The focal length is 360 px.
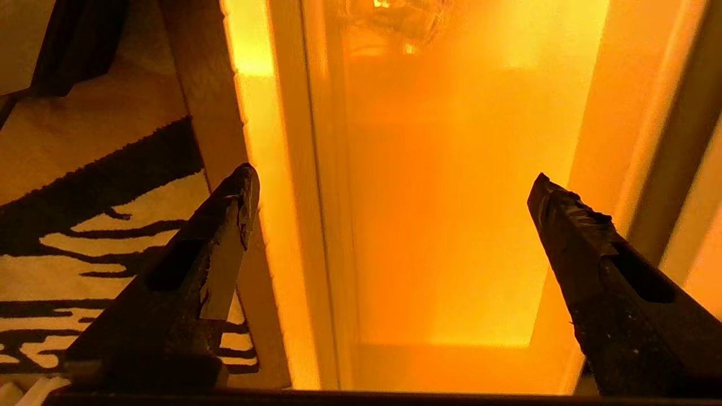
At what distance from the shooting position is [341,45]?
0.25 meters

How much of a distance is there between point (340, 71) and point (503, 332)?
11.58 inches

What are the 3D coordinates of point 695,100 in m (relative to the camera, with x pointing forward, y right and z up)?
(0.170, 0.157, 0.049)

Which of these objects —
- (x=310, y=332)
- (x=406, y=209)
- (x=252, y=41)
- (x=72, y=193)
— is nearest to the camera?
(x=252, y=41)

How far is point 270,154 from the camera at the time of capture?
0.17m

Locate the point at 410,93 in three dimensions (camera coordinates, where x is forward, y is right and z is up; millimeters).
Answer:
(262, 34, 80)

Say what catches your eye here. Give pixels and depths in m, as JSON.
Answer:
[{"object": "bottle", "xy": [395, 16], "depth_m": 0.240}]

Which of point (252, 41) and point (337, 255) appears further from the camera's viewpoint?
point (337, 255)

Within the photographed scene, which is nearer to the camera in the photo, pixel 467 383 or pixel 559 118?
pixel 559 118

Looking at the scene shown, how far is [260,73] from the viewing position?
0.16 metres

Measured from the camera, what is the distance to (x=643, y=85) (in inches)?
7.77

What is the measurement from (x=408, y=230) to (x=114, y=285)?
69.1 cm

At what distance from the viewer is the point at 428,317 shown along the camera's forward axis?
363 millimetres

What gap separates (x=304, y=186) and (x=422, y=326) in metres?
0.24

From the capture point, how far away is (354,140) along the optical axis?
0.922 ft

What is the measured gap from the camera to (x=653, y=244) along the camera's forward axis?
20.0cm

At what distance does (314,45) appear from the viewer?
0.22 metres

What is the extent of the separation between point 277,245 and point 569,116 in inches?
8.54
